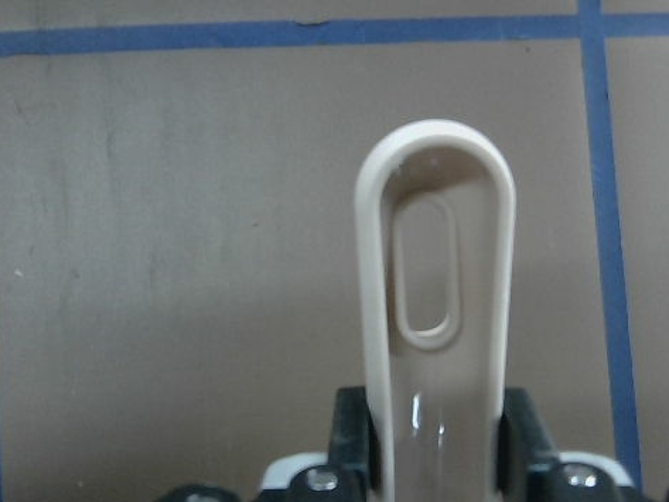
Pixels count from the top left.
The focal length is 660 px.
Q1. So how far away from us is the spot at <118, 429> in this picture in millimetres? Number only.
A1. 248

Q2. What distance is the spot at <219, 20> from the camera at in millimetres? Number only.
A2. 258

Q3. Work out which of the spot at <402, 432> and the spot at <88, 122> is closer to the camera.
A3. spot at <402, 432>

Q4. Estimate how far from the lens the spot at <528, 0> is. Give it in millimetres. Number only.
A4. 258

Q5. dist the spot at <292, 296> to the spot at <518, 260> in millimetres? Number only.
A5. 88

Q6. Tell me how far into the scene the spot at <292, 296> sits, measured from the camera. Give it in millimetres. Number only.
A6. 251

